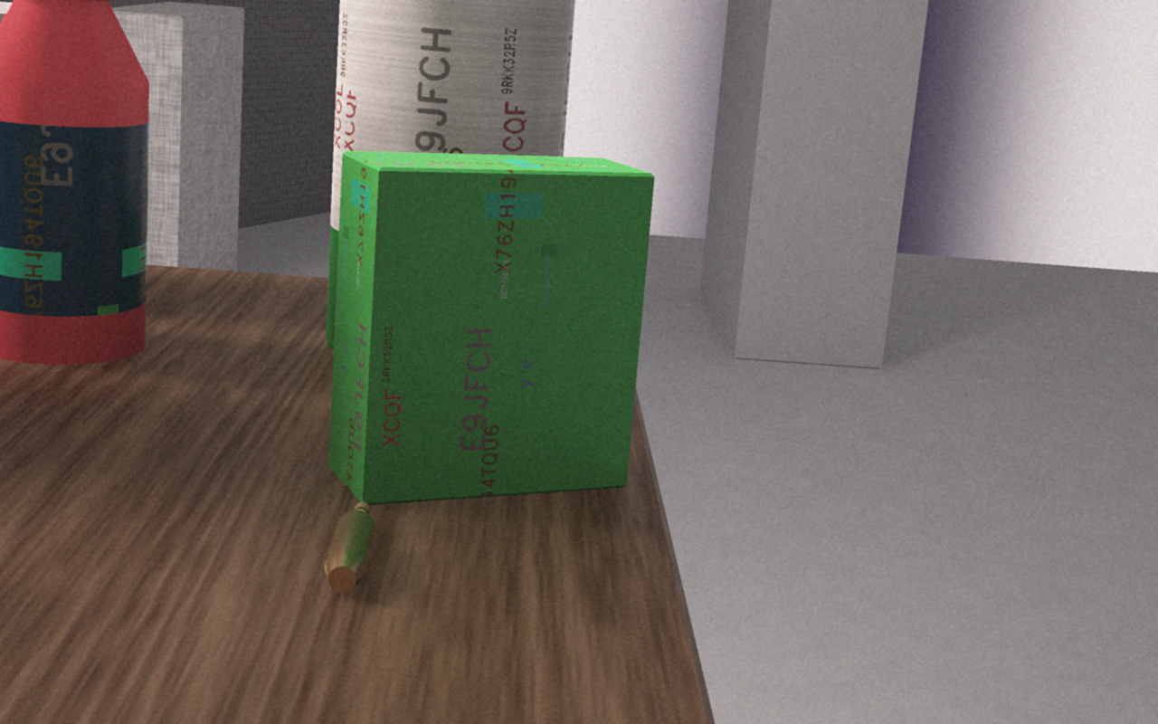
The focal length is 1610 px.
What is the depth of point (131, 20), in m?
3.035
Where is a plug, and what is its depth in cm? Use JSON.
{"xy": [350, 548], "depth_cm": 33.4}
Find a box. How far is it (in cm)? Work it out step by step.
Location: (486, 324)
Edges: (483, 496), (498, 155)
Size in pixels = sqrt((498 - 483)^2 + (496 - 155)^2) = 341 px
Actual size: about 8.4 cm
Depth = focal length * actual size / size in pixels = 1610 * 8.4 / 341 = 39.7 cm
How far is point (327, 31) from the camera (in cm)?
463.0
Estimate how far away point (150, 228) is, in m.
3.130
